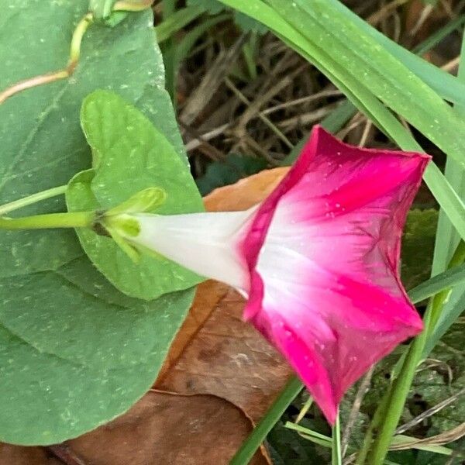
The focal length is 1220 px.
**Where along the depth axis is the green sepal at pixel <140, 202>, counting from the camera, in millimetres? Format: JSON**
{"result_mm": 178}

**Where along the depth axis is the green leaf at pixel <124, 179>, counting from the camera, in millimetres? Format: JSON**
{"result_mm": 202}

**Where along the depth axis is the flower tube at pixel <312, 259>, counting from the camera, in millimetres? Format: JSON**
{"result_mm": 175}

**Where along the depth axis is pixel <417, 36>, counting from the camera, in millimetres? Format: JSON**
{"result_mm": 305}

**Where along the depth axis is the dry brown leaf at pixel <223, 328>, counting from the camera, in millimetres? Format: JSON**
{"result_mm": 240}

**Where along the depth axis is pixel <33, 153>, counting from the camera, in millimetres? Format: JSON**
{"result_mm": 207}

